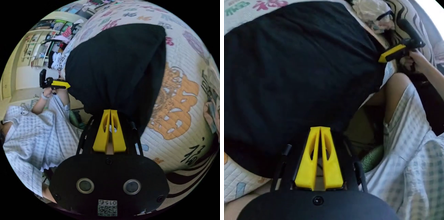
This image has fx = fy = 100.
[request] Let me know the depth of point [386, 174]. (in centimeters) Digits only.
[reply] 19.2
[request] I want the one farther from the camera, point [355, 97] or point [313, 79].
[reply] point [355, 97]
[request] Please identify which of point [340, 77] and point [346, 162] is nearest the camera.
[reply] point [346, 162]
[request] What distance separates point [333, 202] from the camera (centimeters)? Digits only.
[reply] 3.7
